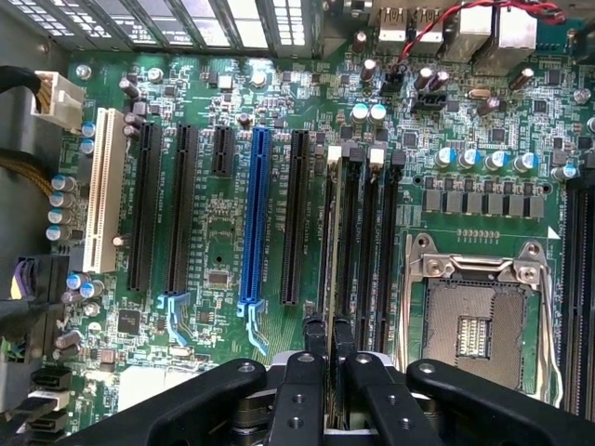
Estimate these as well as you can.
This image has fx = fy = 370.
(1) What distance separates the green motherboard at [214, 232] from the camera? In cm, please. Use a full sentence.
Solution: The depth at the green motherboard at [214, 232] is 19.7 centimeters.
(2) Does the square silver processor socket at [474, 325] lie beyond 28 centimeters of the camera? (yes/no)
Solution: No.
(3) the depth at the spot at pixel [594, 194]? In cm, please. Use a full sentence.
Solution: The spot at pixel [594, 194] sits 18.1 centimeters from the camera.
(4) I want to know how far the ram at [330, 243] is from the camera. In cm, please. Use a full sentence.
Solution: The depth of the ram at [330, 243] is 19.2 centimeters.
(5) Is the gap between the camera and the spot at pixel [229, 99] smaller than 40 centimeters? (yes/no)
Solution: Yes.
